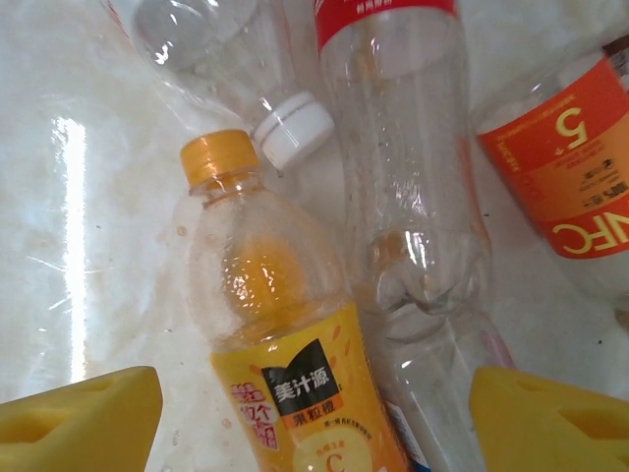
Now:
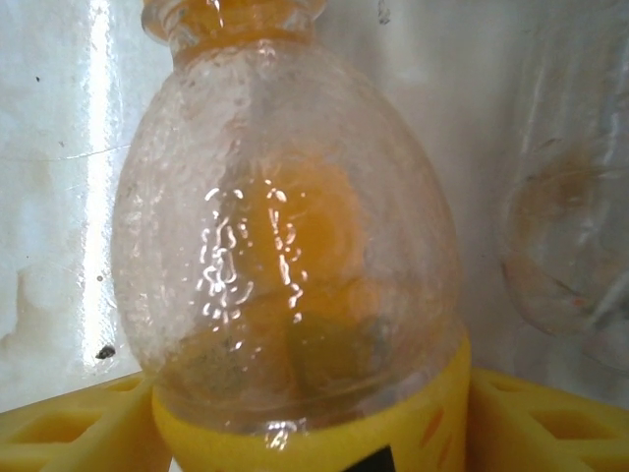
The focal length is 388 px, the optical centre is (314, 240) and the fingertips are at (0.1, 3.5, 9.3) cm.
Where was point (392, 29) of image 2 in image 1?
[285, 179]
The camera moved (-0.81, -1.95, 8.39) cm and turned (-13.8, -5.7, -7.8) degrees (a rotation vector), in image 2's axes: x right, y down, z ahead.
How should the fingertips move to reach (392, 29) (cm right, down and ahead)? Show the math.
Match in image 1: (285, 179)
Lens distortion: small
Without the rotation = (285, 179) rotated by (13.8, 5.7, 7.8) degrees = (339, 77)
Shift in x = 339 − 392 = -53 px
Pixels from centre = 339 − 314 = 25 px
Depth = (focal length × move right − pixels from centre × move ahead) ÷ shift = (388 × (-0.81) − 25 × 8.39) ÷ (-53) = (-314.28 − 209.75) ÷ (-53) = -524.03 ÷ (-53) = 9.9 cm
Right of the camera = (x − centre x) × depth ÷ focal length = (392 − 314) × 9.9 ÷ 388 = 2.0 cm
Down from the camera = (y − centre y) × depth ÷ focal length = (29 − 240) × 9.9 ÷ 388 = -5.4 cm
From the fingertips = (right, down, depth) − fingertips = (2.0, -5.4, 9.9) − (0.1, 3.5, 9.3) = (1.9, -8.9, 0.6) cm
Would closing now pinch that exact spot? no
